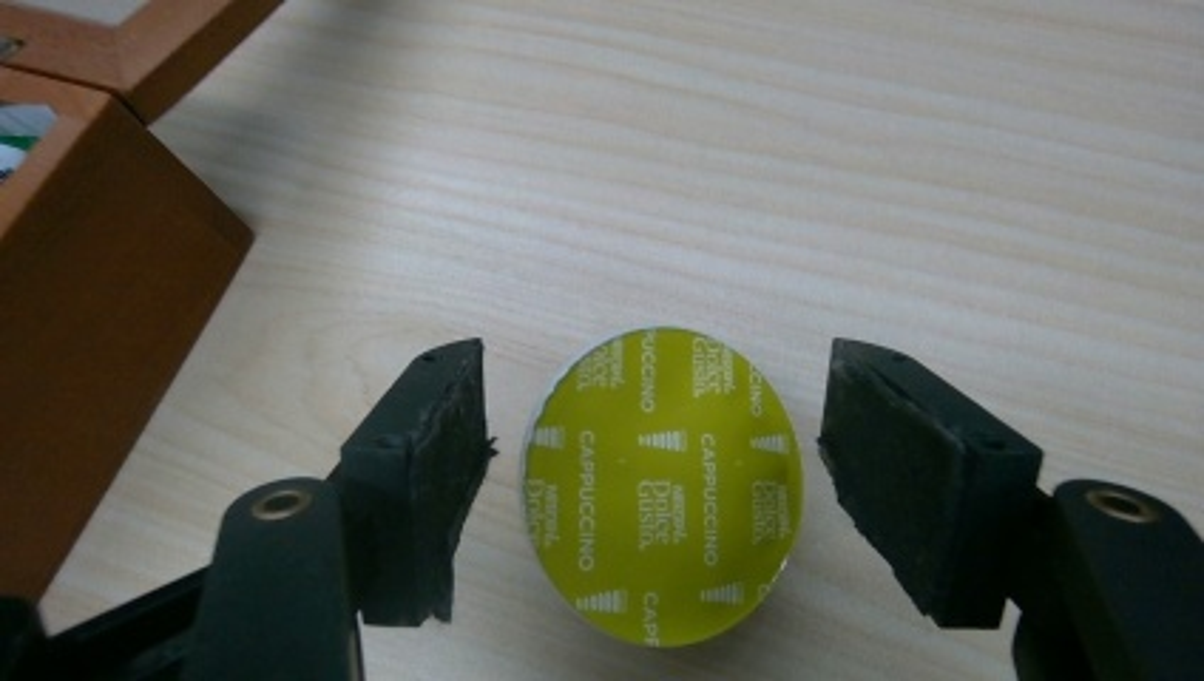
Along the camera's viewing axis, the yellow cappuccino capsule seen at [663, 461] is 8 cm out.
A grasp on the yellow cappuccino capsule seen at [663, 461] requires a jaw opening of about 4 cm.
